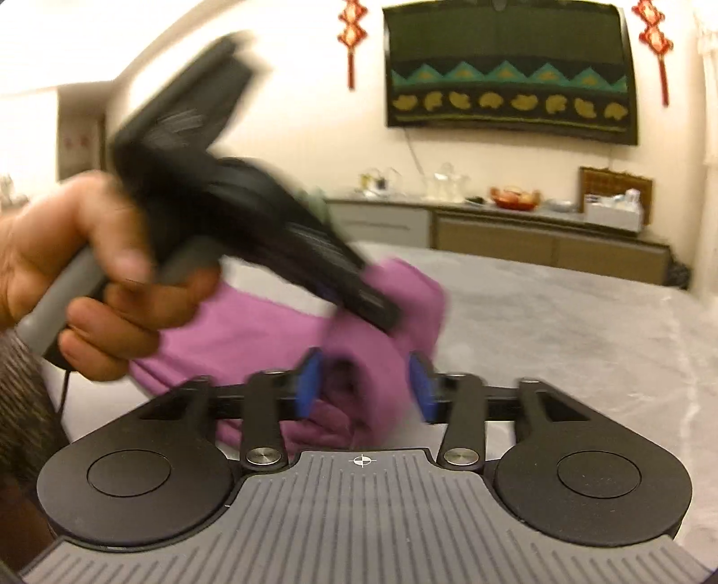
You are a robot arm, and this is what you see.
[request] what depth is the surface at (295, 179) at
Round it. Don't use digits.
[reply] Eighty-four inches.
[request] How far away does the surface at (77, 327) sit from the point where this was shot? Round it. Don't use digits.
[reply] Four inches.
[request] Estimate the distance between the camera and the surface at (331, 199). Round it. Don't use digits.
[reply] Seventy-five inches.
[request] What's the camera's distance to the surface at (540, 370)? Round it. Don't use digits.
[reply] Fourteen inches.
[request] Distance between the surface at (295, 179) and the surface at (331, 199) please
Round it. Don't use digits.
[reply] Sixteen inches.
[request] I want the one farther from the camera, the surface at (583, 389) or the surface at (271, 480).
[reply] The surface at (583, 389).
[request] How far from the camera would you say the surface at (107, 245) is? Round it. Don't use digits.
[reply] Four inches.
